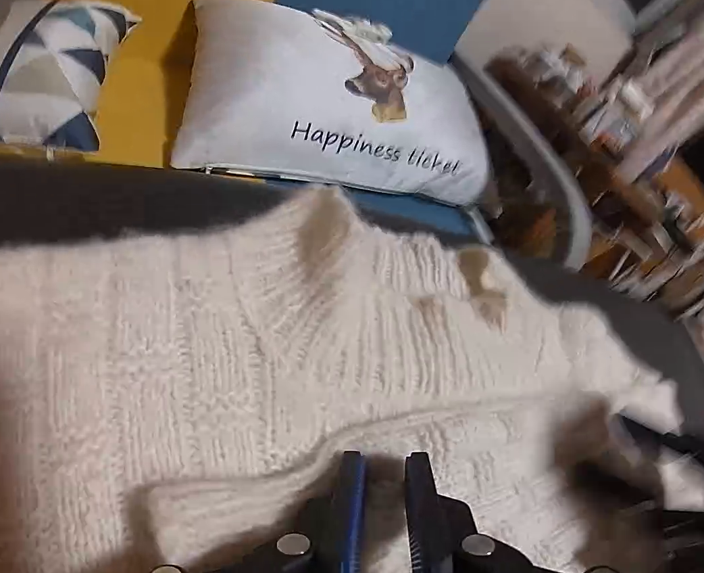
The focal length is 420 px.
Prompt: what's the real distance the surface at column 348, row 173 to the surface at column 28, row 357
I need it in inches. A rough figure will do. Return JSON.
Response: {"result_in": 19}

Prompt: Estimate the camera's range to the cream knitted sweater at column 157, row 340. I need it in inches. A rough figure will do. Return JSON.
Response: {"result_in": 4}

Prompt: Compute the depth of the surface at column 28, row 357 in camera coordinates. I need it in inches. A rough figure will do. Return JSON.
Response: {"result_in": 3}

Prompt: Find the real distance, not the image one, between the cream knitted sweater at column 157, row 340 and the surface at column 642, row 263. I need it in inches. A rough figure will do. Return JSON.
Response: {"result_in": 73}

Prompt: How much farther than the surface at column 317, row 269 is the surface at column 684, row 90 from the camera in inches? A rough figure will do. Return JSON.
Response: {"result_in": 33}

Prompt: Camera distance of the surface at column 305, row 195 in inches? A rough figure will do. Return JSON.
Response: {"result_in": 6}

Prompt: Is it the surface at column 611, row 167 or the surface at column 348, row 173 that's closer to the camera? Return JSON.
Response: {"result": "surface at column 348, row 173"}

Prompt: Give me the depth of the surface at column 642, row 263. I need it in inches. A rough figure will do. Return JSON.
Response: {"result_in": 57}

